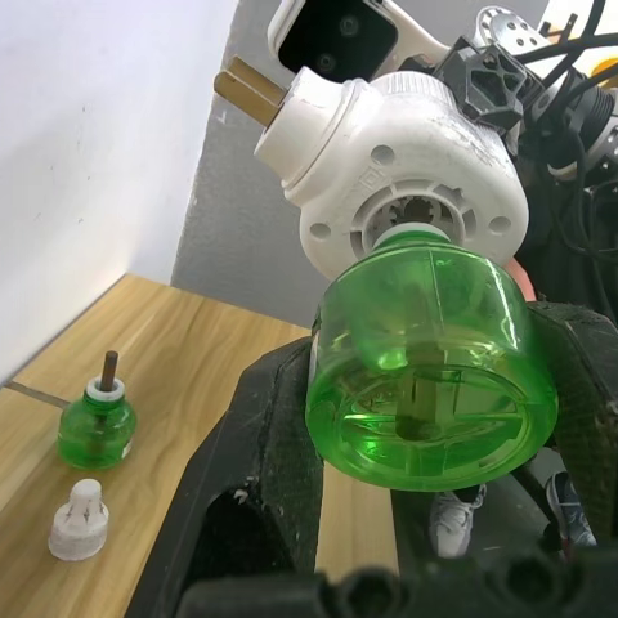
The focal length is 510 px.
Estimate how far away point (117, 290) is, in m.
0.520
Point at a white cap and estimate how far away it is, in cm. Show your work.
Position in the image: (76, 518)
Opposite edges: (56, 514), (107, 527)
Span in pixels = sqrt((107 - 56)^2 + (527 - 514)^2) = 53 px
Real span: about 2.8 cm
Depth = focal length * real span / span in pixels = 510 * 2.8 / 53 = 26.9 cm
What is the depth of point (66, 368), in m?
0.393
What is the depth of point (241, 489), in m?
0.061
